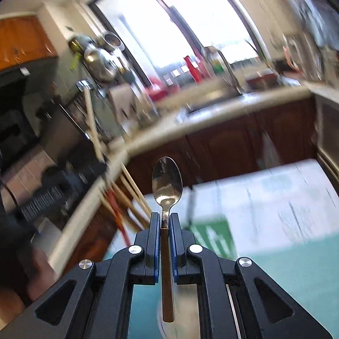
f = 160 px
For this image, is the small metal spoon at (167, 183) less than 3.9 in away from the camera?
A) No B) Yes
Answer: A)
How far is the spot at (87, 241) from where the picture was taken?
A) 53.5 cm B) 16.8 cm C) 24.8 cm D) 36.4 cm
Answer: A)
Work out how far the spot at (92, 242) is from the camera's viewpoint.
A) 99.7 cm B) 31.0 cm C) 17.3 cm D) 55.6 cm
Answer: D)
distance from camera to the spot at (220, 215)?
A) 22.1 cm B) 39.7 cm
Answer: B)
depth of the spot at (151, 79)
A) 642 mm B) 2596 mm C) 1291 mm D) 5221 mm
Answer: C)
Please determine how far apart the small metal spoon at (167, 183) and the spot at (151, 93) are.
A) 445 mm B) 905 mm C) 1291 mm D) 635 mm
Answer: C)
